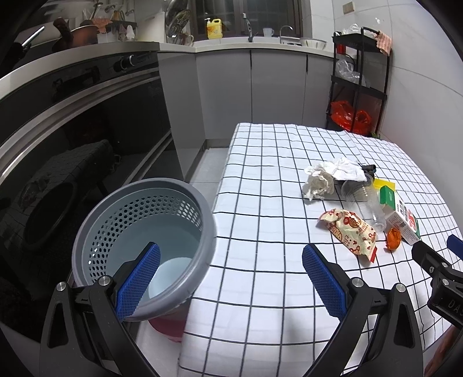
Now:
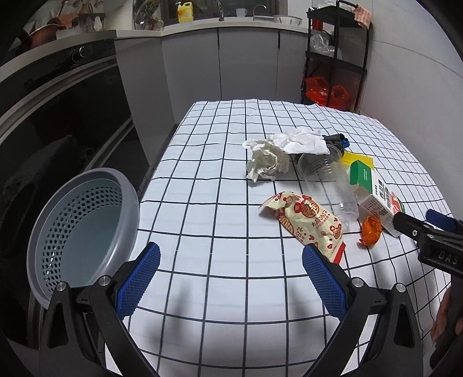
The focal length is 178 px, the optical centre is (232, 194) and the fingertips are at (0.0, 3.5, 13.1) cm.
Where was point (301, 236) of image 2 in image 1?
[347, 242]
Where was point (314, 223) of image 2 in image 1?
[357, 231]
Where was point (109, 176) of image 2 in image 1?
[174, 186]
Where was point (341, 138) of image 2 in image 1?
[374, 168]
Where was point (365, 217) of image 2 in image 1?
[389, 229]
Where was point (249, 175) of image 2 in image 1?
[307, 195]
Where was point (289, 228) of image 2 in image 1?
[338, 236]
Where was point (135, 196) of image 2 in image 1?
[209, 207]
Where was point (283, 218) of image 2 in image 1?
[334, 229]
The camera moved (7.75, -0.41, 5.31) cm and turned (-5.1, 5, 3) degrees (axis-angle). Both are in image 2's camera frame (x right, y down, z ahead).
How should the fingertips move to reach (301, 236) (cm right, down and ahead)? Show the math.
In image 1: (347, 242)
Lens distortion: too large to triangulate
Depth by eye ≈ 18.1 cm
Right of the camera ≈ 7.6 cm
Down from the camera ≈ 4.6 cm
Offset = (right, down, depth) - fingertips = (7.6, 4.6, 18.1) - (0.0, 3.5, 13.1) = (7.6, 1.1, 5.0) cm
Between the fingers? no
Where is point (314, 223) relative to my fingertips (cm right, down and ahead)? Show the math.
In image 1: (357, 231)
Lens distortion: too large to triangulate
Depth by eye ≈ 16.5 cm
Right of the camera ≈ 8.3 cm
Down from the camera ≈ 2.9 cm
Offset = (right, down, depth) - fingertips = (8.3, 2.9, 16.5) - (0.0, 3.5, 13.1) = (8.3, -0.6, 3.4) cm
Between the fingers? no
